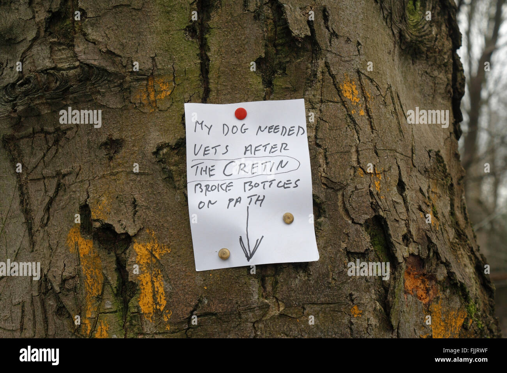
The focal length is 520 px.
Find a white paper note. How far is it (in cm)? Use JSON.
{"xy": [250, 184], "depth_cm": 46.9}
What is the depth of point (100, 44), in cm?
45.7
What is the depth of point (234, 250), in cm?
45.6
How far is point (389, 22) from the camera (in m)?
0.524
